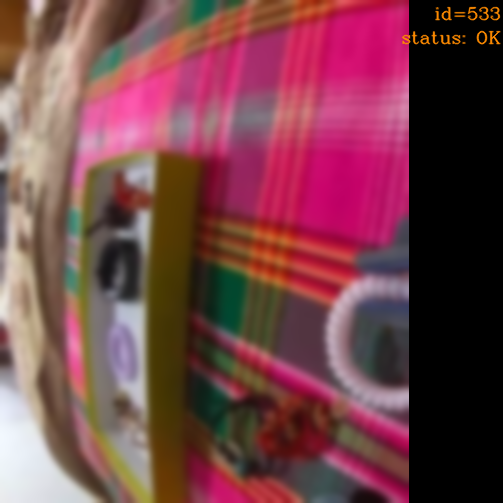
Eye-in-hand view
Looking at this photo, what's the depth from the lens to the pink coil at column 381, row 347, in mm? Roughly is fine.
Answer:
That's 130 mm.
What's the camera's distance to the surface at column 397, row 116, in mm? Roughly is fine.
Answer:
125 mm or so.
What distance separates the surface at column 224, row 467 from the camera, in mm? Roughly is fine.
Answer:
218 mm, roughly.
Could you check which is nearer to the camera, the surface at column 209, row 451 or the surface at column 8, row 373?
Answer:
the surface at column 209, row 451
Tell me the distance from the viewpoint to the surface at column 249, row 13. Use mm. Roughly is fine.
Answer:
I'd say 199 mm.
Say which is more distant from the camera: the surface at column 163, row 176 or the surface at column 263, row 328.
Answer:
The surface at column 163, row 176.
